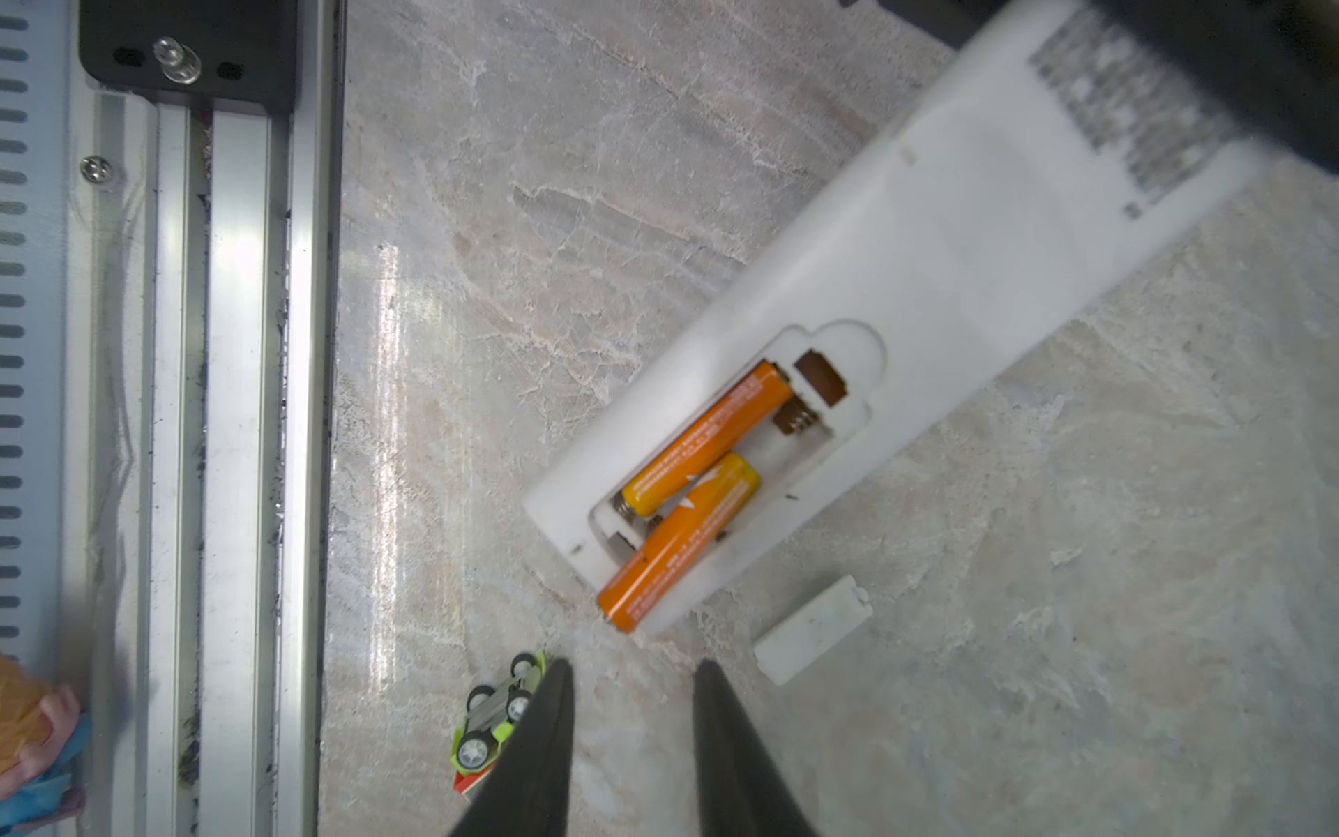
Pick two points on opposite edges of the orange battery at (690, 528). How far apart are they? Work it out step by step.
Physical size ≈ 4.4 cm
Opposite edges: (609, 618), (748, 464)
Size in the image = √((748 - 609)² + (618 - 464)²) = 207 px
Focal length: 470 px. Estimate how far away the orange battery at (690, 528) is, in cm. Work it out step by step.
Distance = focal length × physical size / size in the image = 470 × 4.4 / 207 = 10.0 cm
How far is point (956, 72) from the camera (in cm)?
8.0
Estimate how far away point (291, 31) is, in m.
0.192
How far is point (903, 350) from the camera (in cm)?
8.9
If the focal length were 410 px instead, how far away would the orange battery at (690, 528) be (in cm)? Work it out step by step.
Distance = focal length × physical size / size in the image = 410 × 4.4 / 207 = 8.7 cm
